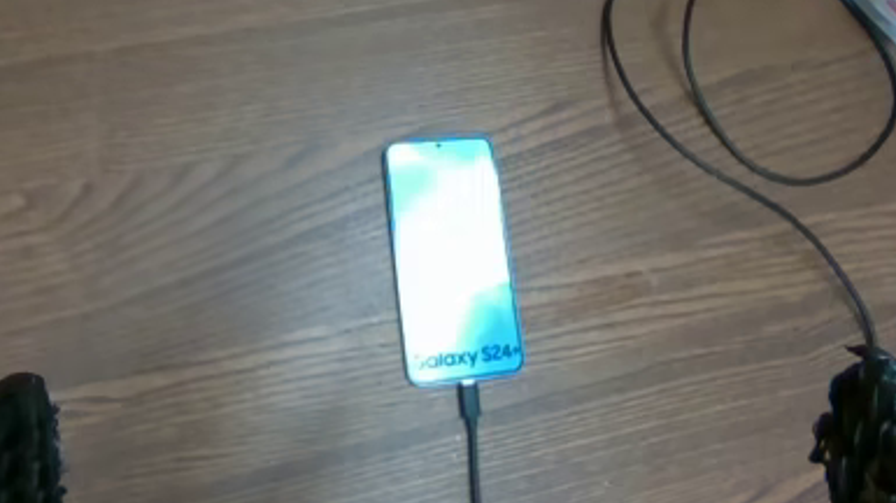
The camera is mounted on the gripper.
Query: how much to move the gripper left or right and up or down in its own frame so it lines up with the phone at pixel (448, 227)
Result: 1.7 cm to the right, 19.4 cm down
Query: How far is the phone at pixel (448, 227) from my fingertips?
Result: about 40.5 cm
